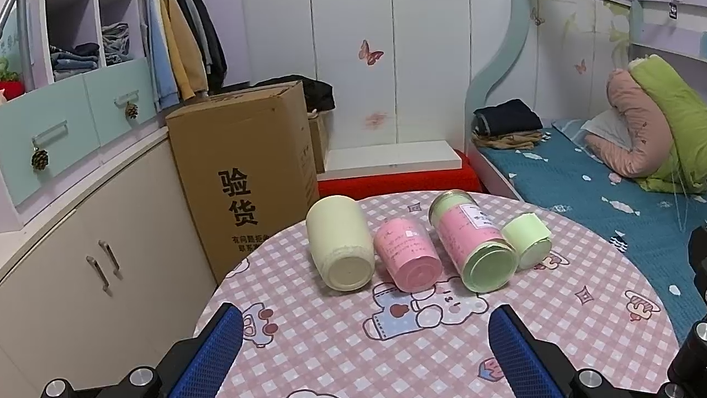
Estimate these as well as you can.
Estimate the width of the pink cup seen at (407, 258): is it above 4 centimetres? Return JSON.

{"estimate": true}

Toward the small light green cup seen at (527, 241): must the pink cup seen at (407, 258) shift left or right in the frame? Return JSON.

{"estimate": "right"}

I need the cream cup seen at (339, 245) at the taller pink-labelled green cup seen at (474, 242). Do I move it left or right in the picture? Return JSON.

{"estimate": "right"}

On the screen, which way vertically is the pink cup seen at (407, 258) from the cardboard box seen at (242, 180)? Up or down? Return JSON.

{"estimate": "down"}

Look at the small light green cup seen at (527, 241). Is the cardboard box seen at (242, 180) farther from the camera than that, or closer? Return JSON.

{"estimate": "farther"}

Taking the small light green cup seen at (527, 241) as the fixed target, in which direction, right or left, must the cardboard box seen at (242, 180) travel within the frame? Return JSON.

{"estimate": "right"}

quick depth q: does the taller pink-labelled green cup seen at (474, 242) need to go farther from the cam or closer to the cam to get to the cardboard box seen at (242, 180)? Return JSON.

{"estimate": "farther"}

